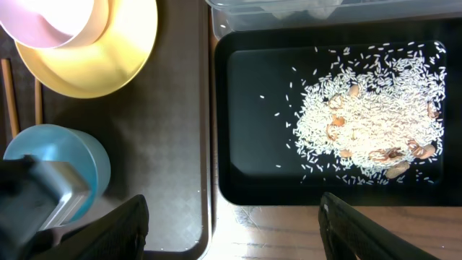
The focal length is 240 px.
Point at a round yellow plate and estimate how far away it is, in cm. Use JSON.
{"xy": [85, 71], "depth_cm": 30.0}
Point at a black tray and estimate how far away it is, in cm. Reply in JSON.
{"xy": [255, 54], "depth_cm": 28.2}
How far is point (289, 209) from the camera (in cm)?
29.5
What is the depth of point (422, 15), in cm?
23.3
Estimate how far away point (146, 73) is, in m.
0.296
